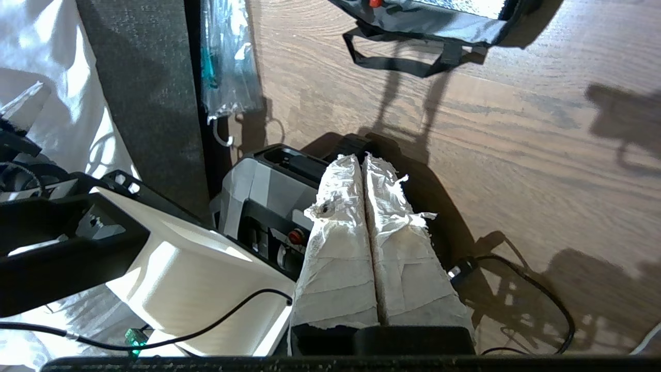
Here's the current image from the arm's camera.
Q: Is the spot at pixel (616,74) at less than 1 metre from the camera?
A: Yes.
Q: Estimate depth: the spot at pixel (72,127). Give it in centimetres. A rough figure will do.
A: Approximately 65 centimetres.
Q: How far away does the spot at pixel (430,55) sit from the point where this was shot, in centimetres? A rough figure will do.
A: About 59 centimetres.
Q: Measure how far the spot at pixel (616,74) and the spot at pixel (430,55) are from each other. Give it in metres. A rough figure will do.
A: 0.27 metres
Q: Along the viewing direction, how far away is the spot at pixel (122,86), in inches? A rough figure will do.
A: 28 inches.
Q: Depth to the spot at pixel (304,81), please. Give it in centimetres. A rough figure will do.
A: Its depth is about 77 centimetres.
